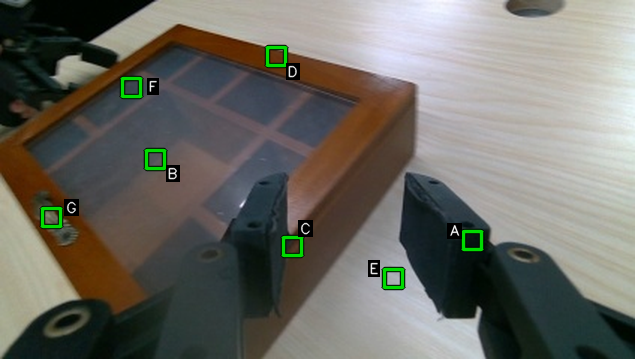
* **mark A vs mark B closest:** mark A
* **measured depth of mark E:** 7 inches
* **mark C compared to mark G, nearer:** mark C
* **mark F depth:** 11 inches
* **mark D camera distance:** 10 inches
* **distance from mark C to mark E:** 3 inches
